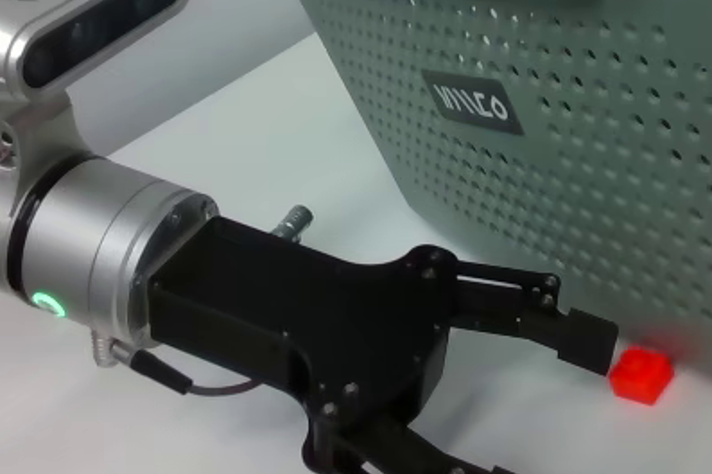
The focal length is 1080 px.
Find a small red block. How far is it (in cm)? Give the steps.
Location: (642, 374)
Endpoints: (626, 397), (656, 352)
Span in the image = √((656 - 626)² + (397 - 352)²) = 54 px
Physical span ≈ 1.9 cm
Distance = focal length · physical span / span in the image = 1080 · 1.9 / 54 = 38.0 cm
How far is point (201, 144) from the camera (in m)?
0.75
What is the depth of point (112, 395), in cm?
51.1
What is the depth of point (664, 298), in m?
0.36
